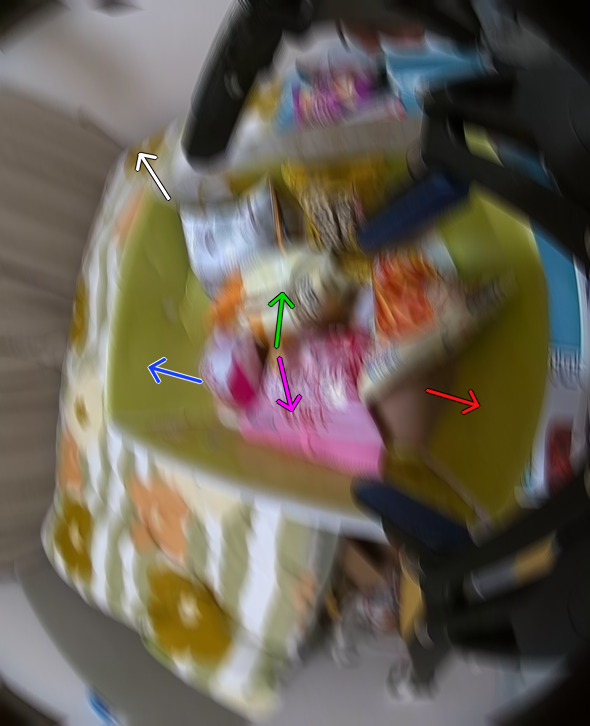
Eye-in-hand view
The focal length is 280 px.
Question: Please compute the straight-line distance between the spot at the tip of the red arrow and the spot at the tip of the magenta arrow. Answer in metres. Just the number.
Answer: 0.134

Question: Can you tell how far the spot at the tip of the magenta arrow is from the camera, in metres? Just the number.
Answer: 0.202

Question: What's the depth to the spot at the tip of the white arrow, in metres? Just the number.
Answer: 0.869

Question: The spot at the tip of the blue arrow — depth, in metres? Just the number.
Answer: 0.259

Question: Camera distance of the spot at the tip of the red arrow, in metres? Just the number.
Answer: 0.151

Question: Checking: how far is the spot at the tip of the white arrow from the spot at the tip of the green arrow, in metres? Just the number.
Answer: 1.267

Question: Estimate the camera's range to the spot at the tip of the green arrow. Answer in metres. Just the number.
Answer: 0.178

